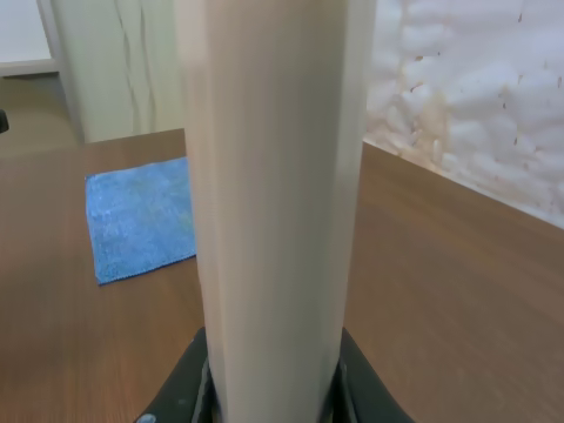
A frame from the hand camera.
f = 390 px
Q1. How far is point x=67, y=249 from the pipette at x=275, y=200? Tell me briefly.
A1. The 3D distance between point x=67, y=249 and the pipette at x=275, y=200 comes to 44.4 cm.

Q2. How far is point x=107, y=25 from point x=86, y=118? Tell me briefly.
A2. The 3D distance between point x=107, y=25 and point x=86, y=118 comes to 31.9 cm.

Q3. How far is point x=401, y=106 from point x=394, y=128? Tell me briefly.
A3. The 3D distance between point x=401, y=106 and point x=394, y=128 comes to 3.9 cm.

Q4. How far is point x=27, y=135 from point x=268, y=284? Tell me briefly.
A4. The 3D distance between point x=27, y=135 and point x=268, y=284 comes to 148.1 cm.

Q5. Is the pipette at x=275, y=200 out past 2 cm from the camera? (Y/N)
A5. Y

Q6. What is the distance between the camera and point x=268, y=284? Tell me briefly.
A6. Along the camera's viewing axis, point x=268, y=284 is 6.1 cm out.

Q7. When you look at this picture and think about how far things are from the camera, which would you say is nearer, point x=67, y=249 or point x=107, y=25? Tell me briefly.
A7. For point x=67, y=249 versus point x=107, y=25, closer to the camera is point x=67, y=249.

